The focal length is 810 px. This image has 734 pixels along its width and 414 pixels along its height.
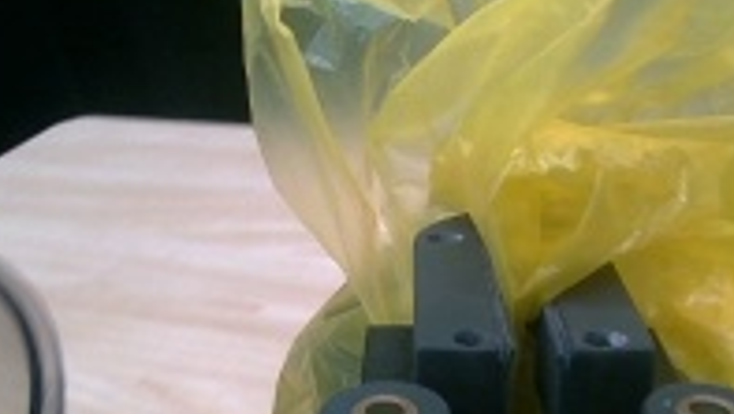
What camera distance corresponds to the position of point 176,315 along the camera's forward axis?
40.9 centimetres

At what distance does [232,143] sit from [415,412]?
534 mm

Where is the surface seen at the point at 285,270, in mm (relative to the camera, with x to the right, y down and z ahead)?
(-42, 34, 429)

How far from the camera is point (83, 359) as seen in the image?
1.277 feet

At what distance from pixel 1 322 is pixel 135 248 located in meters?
0.082

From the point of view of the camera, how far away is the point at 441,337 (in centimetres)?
7.9

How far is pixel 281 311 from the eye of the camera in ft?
1.304

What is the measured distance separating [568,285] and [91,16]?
4.930 ft

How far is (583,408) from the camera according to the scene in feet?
0.256

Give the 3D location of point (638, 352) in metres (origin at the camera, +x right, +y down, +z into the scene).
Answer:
(0.027, 0.014, 0.077)

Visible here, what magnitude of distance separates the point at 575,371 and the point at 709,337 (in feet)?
0.116

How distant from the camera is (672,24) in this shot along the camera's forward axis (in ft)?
0.312

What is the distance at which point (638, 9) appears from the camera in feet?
0.309

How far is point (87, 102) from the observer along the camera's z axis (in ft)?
4.852

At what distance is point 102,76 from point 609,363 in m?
1.530

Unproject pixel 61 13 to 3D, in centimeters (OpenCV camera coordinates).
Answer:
(-50.9, -32.4, 141.5)

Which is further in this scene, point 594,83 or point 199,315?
point 199,315

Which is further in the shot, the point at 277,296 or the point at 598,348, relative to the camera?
the point at 277,296

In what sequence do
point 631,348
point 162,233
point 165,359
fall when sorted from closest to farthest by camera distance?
point 631,348
point 165,359
point 162,233

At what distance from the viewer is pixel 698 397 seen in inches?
2.85

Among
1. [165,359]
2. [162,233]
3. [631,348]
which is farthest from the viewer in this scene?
[162,233]

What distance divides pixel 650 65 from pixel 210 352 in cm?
31.2
